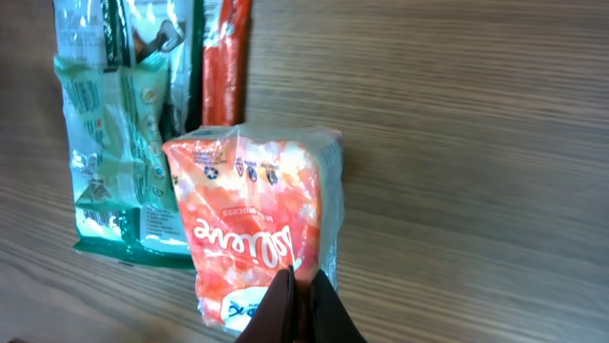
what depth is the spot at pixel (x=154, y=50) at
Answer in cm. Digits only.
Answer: 22.7
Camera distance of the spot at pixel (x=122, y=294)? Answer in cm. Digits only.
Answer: 32.1
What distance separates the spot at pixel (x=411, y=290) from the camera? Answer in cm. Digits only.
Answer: 23.3
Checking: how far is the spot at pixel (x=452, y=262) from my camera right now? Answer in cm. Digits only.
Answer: 22.0
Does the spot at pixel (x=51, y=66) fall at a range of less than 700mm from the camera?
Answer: yes
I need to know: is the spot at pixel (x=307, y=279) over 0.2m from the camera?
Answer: no
